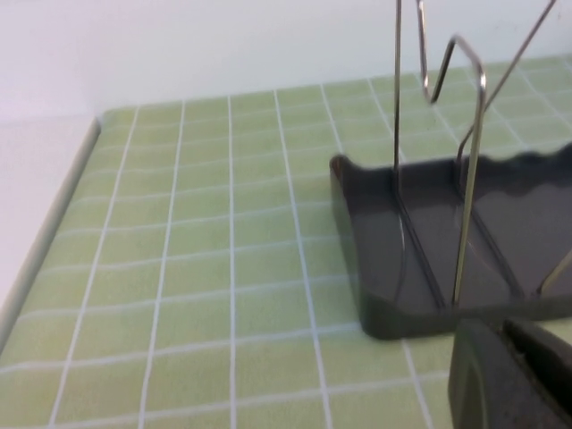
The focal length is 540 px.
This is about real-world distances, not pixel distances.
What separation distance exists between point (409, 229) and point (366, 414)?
6.23 inches

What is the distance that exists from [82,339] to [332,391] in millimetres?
162

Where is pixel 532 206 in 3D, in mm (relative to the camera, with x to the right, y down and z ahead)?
(188, -12, 411)

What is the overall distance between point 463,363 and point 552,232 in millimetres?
325

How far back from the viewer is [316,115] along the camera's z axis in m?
0.552

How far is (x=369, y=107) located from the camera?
554 mm

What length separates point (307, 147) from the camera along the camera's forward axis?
50.5cm

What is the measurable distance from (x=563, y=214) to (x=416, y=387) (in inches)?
7.71

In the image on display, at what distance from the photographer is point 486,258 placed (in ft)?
1.220

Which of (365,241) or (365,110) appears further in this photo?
(365,110)

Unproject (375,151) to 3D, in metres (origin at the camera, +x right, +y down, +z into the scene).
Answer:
(0.084, -0.064, 0.487)

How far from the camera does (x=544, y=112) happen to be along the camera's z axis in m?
0.519

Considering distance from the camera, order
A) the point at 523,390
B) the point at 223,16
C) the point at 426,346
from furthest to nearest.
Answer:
the point at 223,16
the point at 426,346
the point at 523,390

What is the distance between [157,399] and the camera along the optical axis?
0.999ft

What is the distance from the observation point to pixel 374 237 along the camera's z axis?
0.398 metres

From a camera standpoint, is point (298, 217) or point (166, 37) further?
point (166, 37)

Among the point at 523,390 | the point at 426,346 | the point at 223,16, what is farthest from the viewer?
the point at 223,16

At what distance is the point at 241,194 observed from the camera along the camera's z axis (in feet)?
1.491

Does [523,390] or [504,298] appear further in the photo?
[504,298]

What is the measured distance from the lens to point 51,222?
0.449 meters

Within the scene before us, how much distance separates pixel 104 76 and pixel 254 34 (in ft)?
0.544

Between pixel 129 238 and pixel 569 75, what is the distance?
479mm

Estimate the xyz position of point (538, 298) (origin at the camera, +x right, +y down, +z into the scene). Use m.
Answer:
(0.145, 0.043, 0.310)
